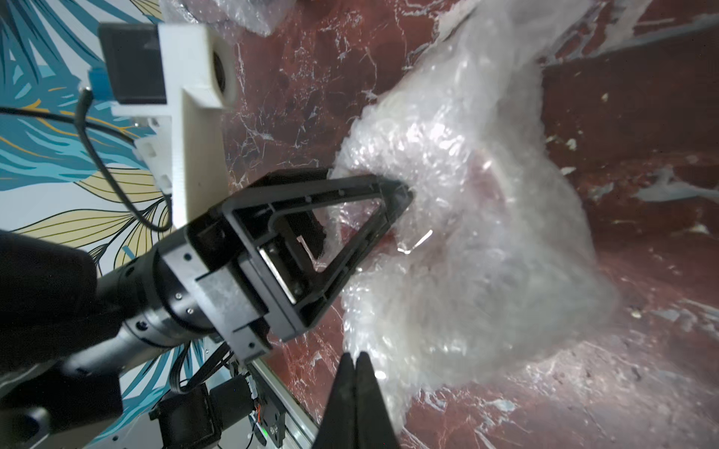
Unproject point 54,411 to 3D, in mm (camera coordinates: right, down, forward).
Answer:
(-152, 90, 128)

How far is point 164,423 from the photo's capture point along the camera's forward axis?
338 millimetres

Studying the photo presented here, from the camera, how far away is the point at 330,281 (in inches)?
4.64

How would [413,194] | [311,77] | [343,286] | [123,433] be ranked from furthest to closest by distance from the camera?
[123,433] → [311,77] → [343,286] → [413,194]

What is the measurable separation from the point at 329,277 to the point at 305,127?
20.7 cm

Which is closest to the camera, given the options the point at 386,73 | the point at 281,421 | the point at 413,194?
the point at 413,194

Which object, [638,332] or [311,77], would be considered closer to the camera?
[638,332]

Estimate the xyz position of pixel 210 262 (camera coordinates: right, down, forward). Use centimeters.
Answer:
(-5.9, 1.6, 10.4)

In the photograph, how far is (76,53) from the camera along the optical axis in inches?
17.58

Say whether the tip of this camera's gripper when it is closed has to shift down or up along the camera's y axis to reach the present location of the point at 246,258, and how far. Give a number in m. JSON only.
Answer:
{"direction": "up", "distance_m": 0.036}

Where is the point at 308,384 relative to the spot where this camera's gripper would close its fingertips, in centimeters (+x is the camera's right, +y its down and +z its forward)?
(-6.0, 15.2, 24.1)

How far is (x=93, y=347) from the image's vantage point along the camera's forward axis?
0.13m

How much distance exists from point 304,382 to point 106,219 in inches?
19.99

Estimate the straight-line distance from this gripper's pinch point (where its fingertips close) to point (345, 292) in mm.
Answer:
37

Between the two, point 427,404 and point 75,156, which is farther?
point 75,156

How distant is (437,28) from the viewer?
0.17 m

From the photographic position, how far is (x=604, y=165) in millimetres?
121

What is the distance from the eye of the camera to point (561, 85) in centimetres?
12.9

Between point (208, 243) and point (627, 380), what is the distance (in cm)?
20.6

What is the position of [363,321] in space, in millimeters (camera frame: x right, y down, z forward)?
(4, 42, 113)

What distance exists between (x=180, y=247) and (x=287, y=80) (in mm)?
256

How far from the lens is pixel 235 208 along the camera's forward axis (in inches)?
3.96

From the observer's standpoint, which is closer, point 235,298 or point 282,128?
point 235,298

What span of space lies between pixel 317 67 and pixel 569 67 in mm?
208

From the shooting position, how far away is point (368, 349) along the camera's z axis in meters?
0.11

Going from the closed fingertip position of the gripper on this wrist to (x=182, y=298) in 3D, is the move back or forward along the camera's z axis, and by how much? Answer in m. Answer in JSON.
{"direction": "forward", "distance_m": 0.034}

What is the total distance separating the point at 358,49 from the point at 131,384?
31.82 inches
